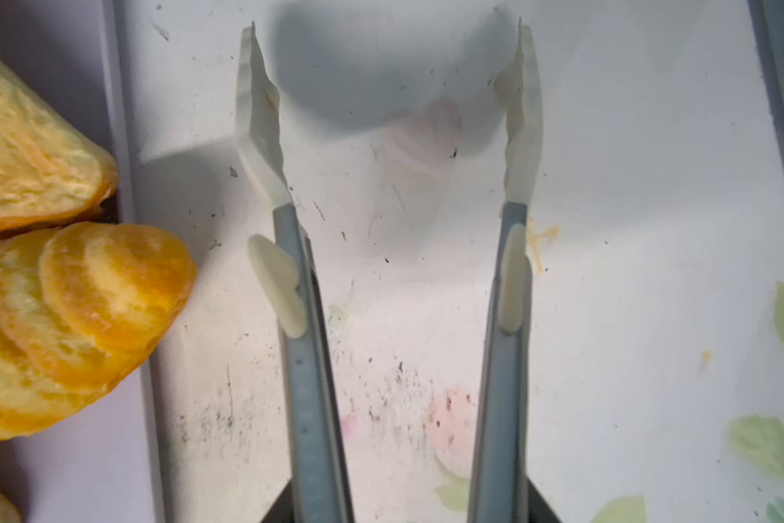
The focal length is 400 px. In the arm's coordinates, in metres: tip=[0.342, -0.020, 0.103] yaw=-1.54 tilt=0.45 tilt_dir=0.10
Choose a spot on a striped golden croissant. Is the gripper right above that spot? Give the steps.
Striped golden croissant: at (62, 327)
Going straight down, the gripper lands at: (404, 379)
Offset right in the image ≈ -0.114 m
Offset up in the image ≈ 0.032 m
Image right, in the arm's axes = (cos(yaw), sin(yaw)) = (cos(-1.54), sin(-1.54)) = (0.031, -1.000)
Image up, in the arm's axes = (-sin(yaw), cos(yaw)) = (1.000, 0.031)
Move = offset right × image right + offset up × image up = -0.114 × (0.031, -1.000) + 0.032 × (1.000, 0.031) = (0.028, 0.115) m
Target = tip + move = (0.342, -0.020) + (0.028, 0.115) = (0.370, 0.095) m
Length of the move = √(0.028² + 0.115²) = 0.118 m
Lined up (within 0.02 m)? 0.118 ≥ 0.02, so no
